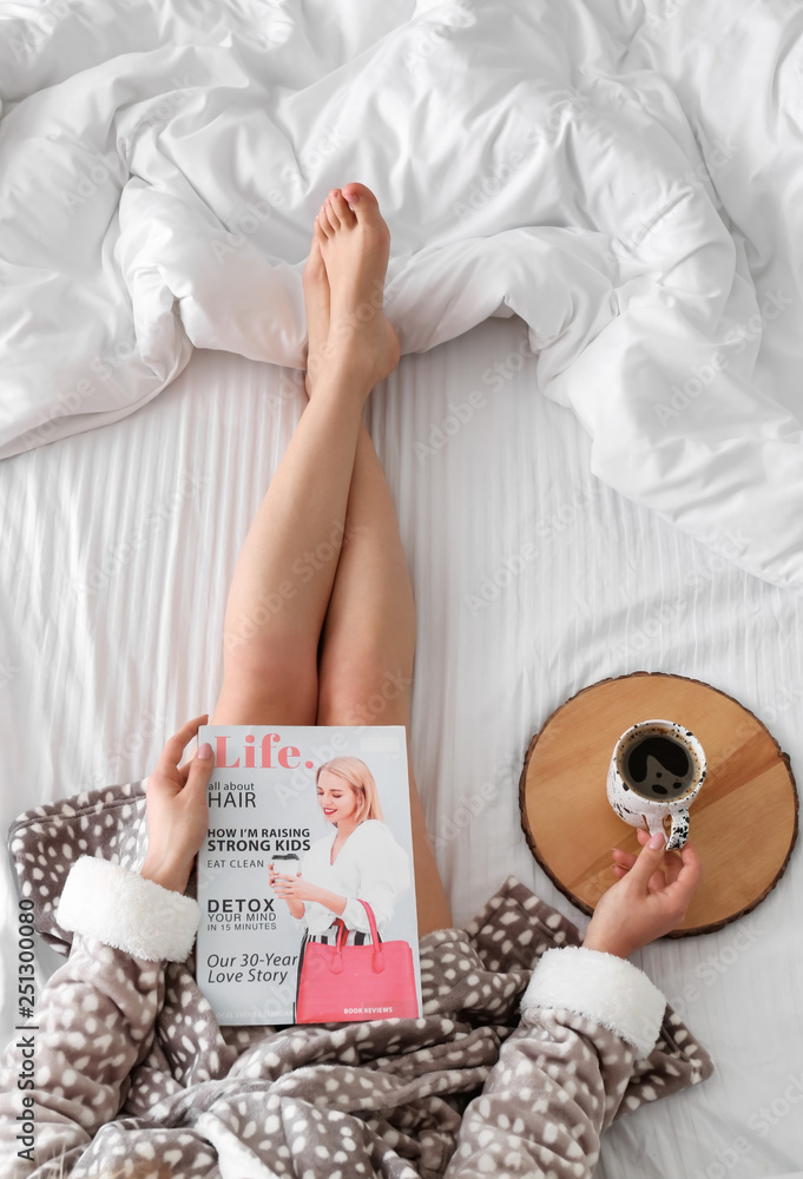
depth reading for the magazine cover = 5 ft
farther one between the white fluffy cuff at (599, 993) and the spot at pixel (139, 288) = the spot at pixel (139, 288)
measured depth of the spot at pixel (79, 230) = 6 ft
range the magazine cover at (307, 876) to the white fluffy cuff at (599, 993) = 1 ft
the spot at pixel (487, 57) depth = 6 ft
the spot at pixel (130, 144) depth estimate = 6 ft
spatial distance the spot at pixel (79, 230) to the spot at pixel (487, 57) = 2 ft
